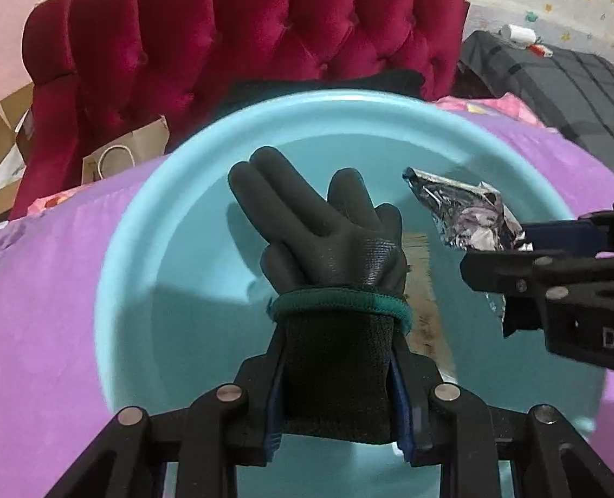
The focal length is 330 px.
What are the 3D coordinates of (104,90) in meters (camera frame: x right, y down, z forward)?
(-0.520, -0.391, 0.658)

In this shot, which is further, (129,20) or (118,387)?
(129,20)

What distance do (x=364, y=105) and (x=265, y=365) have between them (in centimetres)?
18.6

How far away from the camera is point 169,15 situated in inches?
23.52

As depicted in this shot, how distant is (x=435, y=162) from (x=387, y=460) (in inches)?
7.97

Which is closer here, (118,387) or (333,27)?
(118,387)

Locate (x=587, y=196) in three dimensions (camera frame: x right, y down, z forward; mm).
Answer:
(319, -60, 279)

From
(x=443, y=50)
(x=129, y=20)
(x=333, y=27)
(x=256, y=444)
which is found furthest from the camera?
(x=443, y=50)

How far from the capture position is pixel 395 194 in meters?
0.241

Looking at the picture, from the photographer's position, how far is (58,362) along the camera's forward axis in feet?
0.650

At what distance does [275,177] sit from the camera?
0.519ft

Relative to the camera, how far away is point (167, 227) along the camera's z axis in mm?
177

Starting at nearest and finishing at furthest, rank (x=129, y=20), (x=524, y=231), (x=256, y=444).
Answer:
(x=256, y=444) < (x=524, y=231) < (x=129, y=20)

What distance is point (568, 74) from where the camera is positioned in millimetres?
829

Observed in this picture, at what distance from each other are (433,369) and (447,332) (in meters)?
0.133

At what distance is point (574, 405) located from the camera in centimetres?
11.1

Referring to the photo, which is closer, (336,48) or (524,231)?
(524,231)

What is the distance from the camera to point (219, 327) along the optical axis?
0.680 feet

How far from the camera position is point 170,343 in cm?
16.2

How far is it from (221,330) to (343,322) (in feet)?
0.439

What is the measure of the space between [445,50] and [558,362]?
3.239ft

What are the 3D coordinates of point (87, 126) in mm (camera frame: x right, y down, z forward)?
(-579, -312, 689)

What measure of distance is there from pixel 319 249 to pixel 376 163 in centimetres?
13.4
